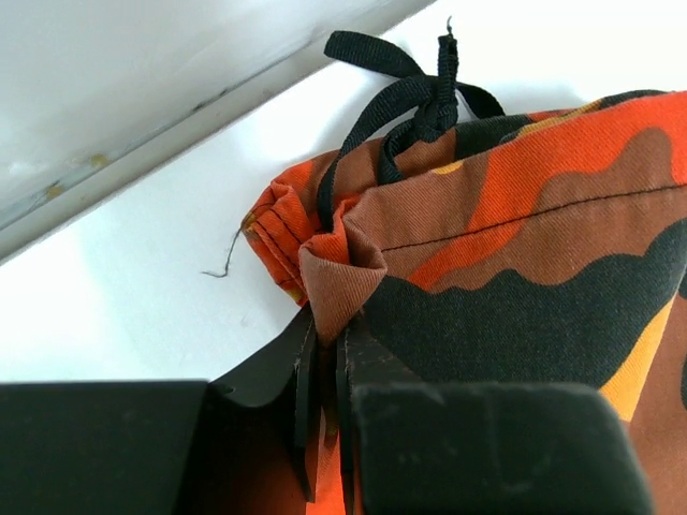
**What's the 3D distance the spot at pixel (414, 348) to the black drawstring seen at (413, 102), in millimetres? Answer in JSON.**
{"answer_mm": 81}

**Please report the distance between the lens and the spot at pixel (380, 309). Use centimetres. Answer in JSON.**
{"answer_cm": 13.5}

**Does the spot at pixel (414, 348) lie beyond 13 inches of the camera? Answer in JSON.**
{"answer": false}

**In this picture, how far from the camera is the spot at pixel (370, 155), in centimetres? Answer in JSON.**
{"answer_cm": 14.1}

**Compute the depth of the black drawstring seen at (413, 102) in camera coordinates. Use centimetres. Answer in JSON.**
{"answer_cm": 13.8}

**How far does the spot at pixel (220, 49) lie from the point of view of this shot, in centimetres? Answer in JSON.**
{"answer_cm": 13.2}

